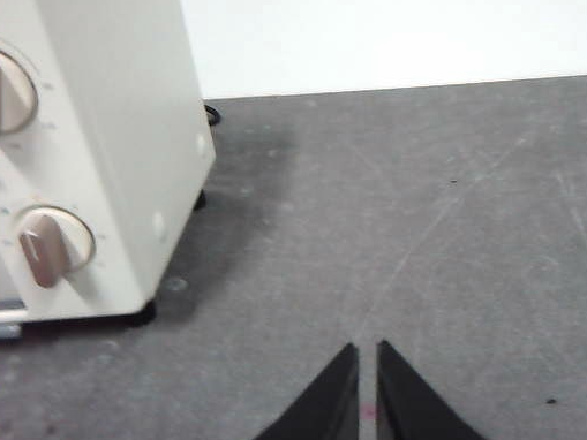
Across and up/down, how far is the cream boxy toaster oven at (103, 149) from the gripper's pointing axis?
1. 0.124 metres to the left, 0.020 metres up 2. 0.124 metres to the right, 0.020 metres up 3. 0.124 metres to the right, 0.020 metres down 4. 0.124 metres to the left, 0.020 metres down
1. 0.124 metres to the left, 0.020 metres up
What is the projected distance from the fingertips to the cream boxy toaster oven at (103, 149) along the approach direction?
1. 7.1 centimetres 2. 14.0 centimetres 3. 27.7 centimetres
2. 14.0 centimetres
